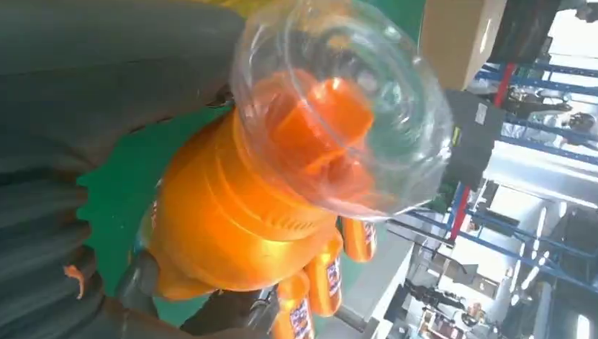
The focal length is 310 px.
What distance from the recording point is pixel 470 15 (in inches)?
24.45

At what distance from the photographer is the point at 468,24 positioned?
630mm

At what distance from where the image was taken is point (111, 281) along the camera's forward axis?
0.283 meters

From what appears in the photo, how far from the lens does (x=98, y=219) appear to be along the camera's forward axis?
25.9 centimetres

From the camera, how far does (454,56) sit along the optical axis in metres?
0.681

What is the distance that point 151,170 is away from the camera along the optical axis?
0.286m

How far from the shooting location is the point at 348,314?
112.0 cm
